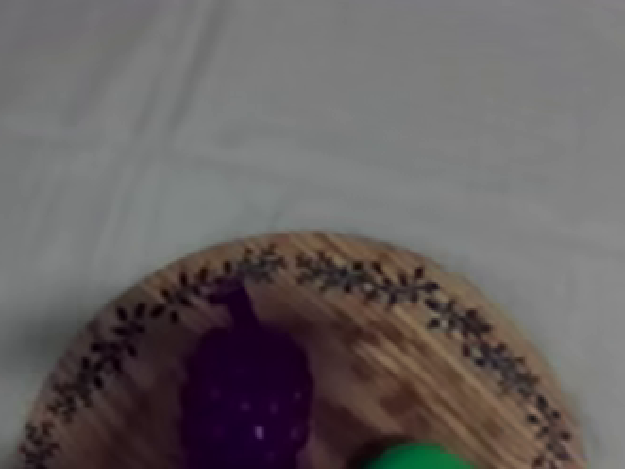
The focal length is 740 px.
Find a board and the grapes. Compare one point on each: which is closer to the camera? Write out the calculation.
Board: pixel (484, 356), depth: about 37.5 cm
Grapes: pixel (246, 394), depth: about 33.6 cm
Depths: 33.6 < 37.5
Closer: grapes
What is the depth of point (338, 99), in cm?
42.0
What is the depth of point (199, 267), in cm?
39.3
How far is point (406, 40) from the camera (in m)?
0.428
